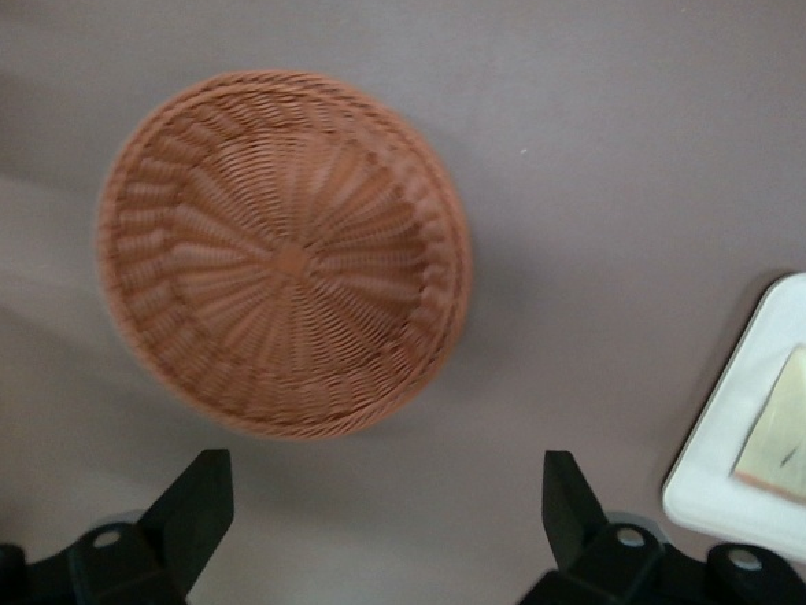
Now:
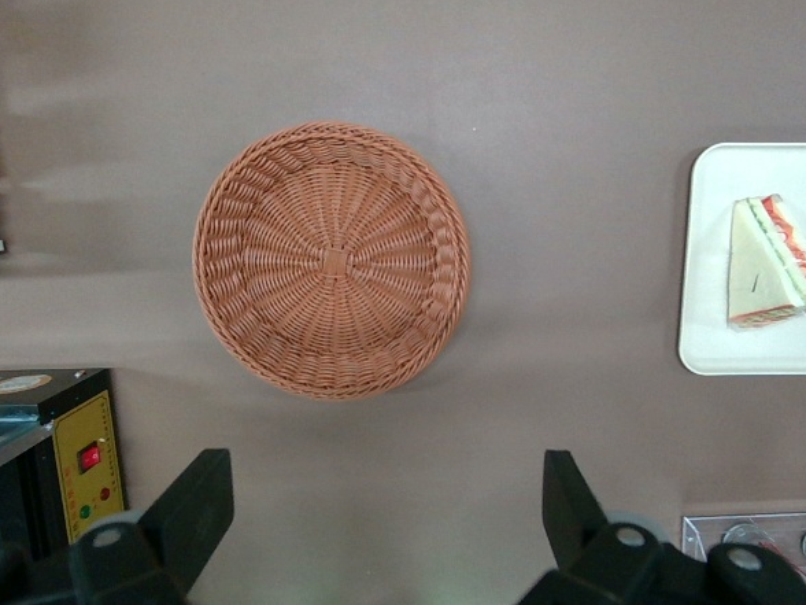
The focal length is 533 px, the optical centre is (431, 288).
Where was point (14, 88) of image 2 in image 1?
out of view
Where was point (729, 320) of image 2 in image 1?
[734, 473]
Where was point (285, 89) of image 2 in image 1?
[294, 11]
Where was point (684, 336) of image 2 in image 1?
[677, 473]
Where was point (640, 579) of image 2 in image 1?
on the gripper
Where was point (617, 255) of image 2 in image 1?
[637, 360]
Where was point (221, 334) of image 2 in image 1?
[115, 308]
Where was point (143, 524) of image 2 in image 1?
on the gripper
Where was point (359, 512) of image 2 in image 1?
[236, 546]
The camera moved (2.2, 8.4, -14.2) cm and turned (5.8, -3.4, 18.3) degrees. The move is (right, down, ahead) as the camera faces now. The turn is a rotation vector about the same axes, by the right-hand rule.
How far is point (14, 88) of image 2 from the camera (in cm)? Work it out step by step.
Same point in image 1: out of view, so can't triangulate
Depth ≈ 58.2 cm
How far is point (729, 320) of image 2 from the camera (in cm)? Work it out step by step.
Same point in image 1: (734, 473)
Lens distortion: small
Without the rotation = (734, 473) rotated by (-5.8, 3.4, -18.3) degrees = (843, 424)
Shift in x = 843 - 729 = 114 px
Pixels from centre = 843 - 431 = 412 px
Depth = (focal length * move right - pixels from centre * move ahead) / shift = (533 * 2.2 - 412 * (-14.2)) / 114 = (1172.6 - (-5850.4)) / 114 = 7023 / 114 = 61.6 cm
